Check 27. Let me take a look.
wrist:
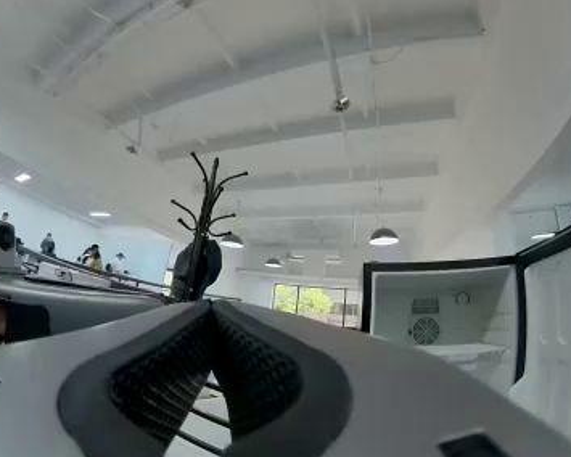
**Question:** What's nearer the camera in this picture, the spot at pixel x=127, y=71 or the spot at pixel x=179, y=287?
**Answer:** It's the spot at pixel x=179, y=287.

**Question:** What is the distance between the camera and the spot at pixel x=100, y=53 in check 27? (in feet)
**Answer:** 7.2 ft.

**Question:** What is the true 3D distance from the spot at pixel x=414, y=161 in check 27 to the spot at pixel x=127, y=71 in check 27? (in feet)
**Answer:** It comes to 18.4 ft.

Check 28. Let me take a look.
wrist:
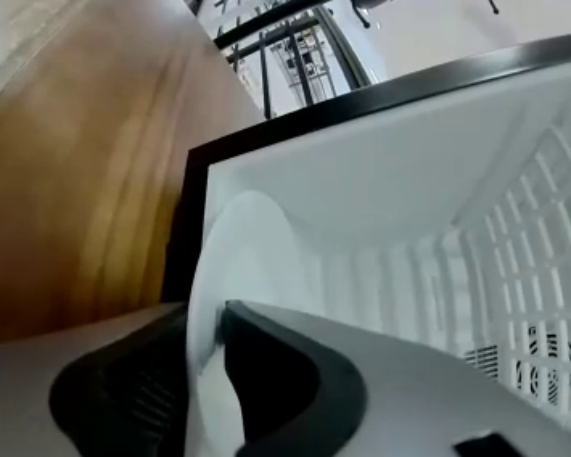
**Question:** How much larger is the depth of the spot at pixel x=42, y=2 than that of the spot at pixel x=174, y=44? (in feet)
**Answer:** 0.6 ft behind.

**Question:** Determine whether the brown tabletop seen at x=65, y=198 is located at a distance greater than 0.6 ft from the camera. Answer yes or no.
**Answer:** no

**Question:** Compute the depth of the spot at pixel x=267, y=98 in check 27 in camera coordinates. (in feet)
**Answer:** Somewhere near 11.5 ft.

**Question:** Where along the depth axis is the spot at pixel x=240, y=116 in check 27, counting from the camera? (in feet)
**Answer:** About 12.7 ft.

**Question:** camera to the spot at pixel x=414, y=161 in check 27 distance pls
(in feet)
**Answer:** The spot at pixel x=414, y=161 in check 27 sits about 15.9 ft away.

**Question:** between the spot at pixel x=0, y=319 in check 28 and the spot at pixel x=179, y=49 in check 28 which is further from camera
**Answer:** The spot at pixel x=179, y=49 in check 28 is deeper.

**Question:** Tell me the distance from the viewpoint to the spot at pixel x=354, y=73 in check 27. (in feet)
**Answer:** 9.8 ft from the camera.

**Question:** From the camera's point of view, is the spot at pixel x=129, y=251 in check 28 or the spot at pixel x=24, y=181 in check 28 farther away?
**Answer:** I think the spot at pixel x=129, y=251 in check 28.

